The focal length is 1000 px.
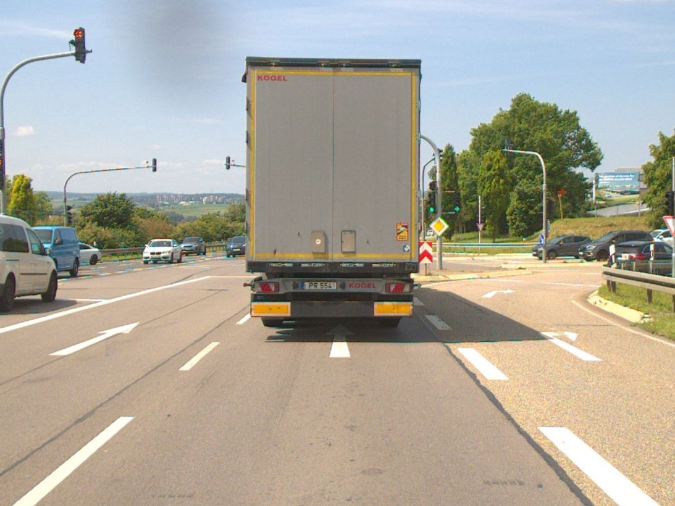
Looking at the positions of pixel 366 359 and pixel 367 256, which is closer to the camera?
pixel 366 359

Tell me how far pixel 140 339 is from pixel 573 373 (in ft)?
22.0

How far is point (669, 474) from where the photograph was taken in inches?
256

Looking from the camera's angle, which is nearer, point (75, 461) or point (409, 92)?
point (75, 461)

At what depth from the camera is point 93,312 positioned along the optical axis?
20002 mm

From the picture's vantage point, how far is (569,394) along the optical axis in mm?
9904

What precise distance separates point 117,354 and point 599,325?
9131 millimetres

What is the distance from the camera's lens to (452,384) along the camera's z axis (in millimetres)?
10560

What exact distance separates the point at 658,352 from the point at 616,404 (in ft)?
16.0

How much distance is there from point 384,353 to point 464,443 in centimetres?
623

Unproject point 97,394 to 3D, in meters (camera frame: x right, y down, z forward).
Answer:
(-2.34, 1.32, 9.82)

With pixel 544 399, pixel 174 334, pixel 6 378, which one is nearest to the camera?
pixel 544 399

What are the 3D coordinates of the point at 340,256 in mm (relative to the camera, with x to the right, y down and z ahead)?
(42, 45, 14171)

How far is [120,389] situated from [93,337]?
5364mm

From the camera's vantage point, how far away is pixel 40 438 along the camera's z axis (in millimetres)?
7706

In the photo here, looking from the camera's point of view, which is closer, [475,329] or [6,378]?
[6,378]

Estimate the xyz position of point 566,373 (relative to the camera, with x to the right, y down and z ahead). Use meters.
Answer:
(2.68, 1.34, 11.65)

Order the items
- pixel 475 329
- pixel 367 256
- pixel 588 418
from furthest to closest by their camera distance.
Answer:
pixel 475 329, pixel 367 256, pixel 588 418

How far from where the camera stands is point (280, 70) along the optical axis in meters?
14.1

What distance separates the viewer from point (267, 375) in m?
11.3

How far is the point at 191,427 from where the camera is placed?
810 cm

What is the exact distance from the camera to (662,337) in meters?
15.8

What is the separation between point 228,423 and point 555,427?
2684 mm
